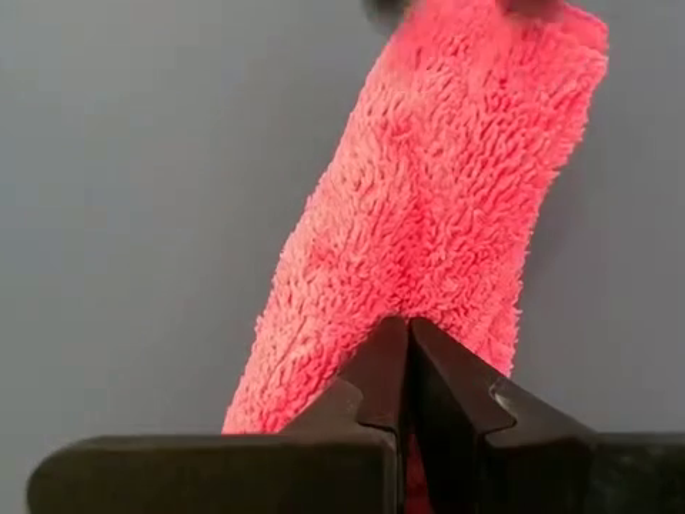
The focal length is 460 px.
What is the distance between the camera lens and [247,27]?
194 mm

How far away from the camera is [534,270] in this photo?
5.12 inches

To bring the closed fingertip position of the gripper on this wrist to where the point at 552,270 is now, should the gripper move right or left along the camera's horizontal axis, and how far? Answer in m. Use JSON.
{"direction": "right", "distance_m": 0.045}

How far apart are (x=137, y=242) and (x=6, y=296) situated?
0.043 m

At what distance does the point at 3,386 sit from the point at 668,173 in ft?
0.680

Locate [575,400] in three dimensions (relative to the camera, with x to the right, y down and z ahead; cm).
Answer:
(5.9, 3.6, 11.3)

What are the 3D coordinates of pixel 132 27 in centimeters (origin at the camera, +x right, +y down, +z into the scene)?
(-9.1, -9.9, 20.3)

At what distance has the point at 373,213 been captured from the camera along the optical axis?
10.6 cm

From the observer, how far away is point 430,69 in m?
0.110

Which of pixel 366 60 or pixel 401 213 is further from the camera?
pixel 366 60

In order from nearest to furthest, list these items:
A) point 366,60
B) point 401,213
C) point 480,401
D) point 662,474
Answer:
point 662,474 → point 480,401 → point 401,213 → point 366,60

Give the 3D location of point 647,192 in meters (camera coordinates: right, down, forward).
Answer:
(0.093, -0.020, 0.136)

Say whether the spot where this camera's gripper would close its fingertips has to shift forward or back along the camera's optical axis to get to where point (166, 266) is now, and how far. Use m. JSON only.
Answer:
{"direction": "forward", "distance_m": 0.037}

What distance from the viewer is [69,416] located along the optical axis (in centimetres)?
12.7

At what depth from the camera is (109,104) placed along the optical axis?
182 millimetres

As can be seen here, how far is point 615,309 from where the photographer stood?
0.122 m

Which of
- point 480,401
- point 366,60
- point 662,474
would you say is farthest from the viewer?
point 366,60

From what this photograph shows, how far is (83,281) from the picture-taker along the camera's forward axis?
0.147 metres

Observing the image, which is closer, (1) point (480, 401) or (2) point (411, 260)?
(1) point (480, 401)

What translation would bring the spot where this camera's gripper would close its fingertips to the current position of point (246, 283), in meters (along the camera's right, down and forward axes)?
(-0.043, -0.012, 0.031)

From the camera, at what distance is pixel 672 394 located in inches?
4.34

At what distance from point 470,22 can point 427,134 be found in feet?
0.098

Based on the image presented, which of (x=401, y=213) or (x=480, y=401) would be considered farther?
(x=401, y=213)

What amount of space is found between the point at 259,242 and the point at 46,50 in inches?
5.65

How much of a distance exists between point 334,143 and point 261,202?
0.032 m

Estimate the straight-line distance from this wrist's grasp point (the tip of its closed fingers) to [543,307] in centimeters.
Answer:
4.4

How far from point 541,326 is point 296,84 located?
0.122 metres
